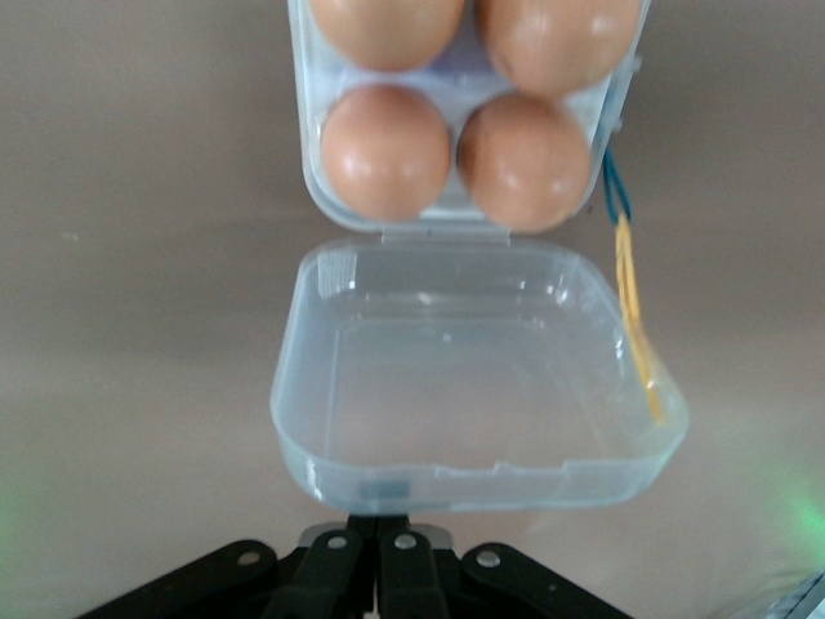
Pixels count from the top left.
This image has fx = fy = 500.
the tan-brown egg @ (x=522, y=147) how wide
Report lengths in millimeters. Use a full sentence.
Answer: To grasp the tan-brown egg @ (x=522, y=147), the gripper must open about 42 millimeters.
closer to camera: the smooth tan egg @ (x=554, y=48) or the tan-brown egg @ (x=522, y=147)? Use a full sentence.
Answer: Between the smooth tan egg @ (x=554, y=48) and the tan-brown egg @ (x=522, y=147), the lens is nearest to the smooth tan egg.
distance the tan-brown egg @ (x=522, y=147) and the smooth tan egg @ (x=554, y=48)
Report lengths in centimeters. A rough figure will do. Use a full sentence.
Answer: The tan-brown egg @ (x=522, y=147) and the smooth tan egg @ (x=554, y=48) sit about 3 centimeters from each other.
